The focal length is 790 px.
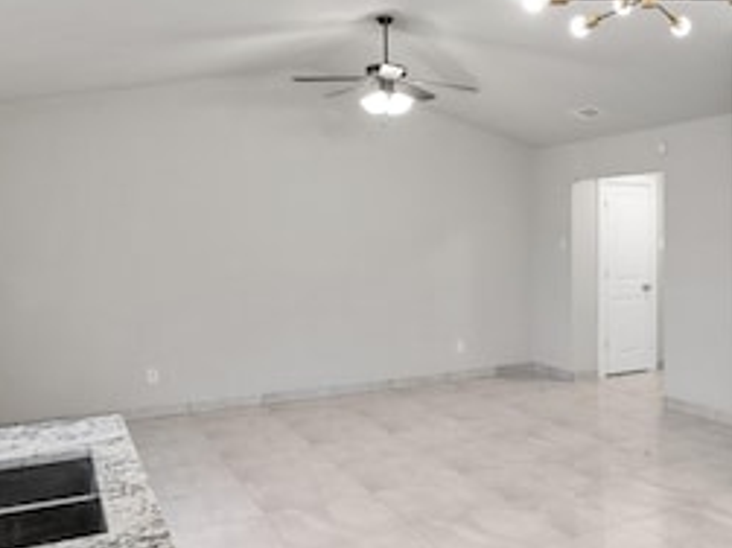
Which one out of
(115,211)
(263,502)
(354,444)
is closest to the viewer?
(263,502)

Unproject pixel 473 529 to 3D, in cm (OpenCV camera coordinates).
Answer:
(60, 133, 414)

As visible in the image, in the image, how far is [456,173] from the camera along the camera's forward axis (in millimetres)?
7975

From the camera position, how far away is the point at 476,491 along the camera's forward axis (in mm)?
4736

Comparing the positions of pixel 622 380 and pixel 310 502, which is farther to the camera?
pixel 622 380

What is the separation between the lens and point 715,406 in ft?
19.6

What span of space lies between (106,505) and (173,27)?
12.0 feet

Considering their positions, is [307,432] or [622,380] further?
[622,380]

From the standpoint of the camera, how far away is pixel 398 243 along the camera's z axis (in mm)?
7844

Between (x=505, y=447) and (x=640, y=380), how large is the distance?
2.76 metres

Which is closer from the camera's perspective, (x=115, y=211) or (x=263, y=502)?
(x=263, y=502)

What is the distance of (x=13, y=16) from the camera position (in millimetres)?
4409

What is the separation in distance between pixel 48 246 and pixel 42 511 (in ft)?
16.6

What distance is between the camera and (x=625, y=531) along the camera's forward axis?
3.89 m

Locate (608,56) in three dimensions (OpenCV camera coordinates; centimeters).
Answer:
(167, -149, 510)

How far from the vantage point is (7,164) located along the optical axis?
6.74 m

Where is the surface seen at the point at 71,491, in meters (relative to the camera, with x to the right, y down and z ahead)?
(-0.73, 0.57, 2.35)

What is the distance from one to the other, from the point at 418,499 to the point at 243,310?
3195 millimetres

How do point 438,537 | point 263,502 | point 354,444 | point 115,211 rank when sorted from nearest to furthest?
point 438,537
point 263,502
point 354,444
point 115,211

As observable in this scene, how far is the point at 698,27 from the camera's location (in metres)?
4.24

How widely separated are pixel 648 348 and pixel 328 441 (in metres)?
3.90

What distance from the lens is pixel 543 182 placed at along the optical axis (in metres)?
8.13

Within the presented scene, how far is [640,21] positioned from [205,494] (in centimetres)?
383
